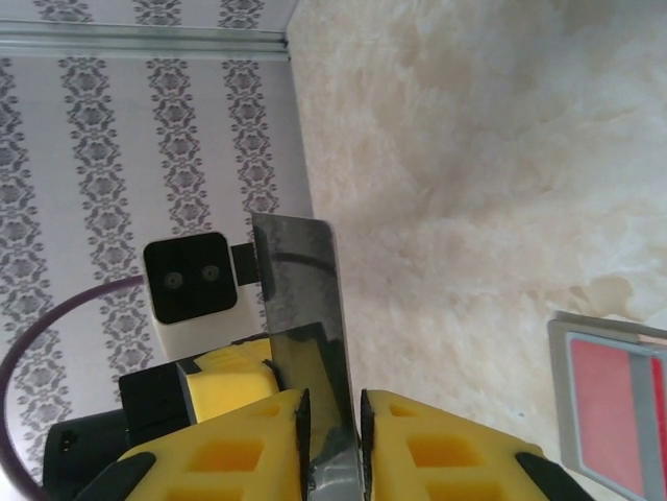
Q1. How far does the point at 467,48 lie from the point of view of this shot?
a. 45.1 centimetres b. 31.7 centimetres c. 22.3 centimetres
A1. b

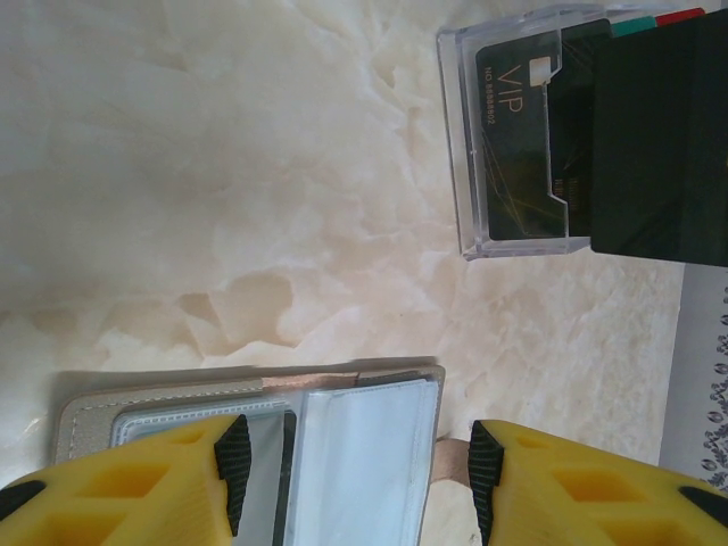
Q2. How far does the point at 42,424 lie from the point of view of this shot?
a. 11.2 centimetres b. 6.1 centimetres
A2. a

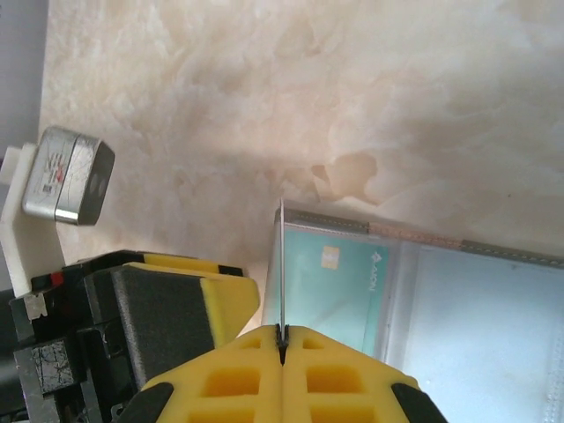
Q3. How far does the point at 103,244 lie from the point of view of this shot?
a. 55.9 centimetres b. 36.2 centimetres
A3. b

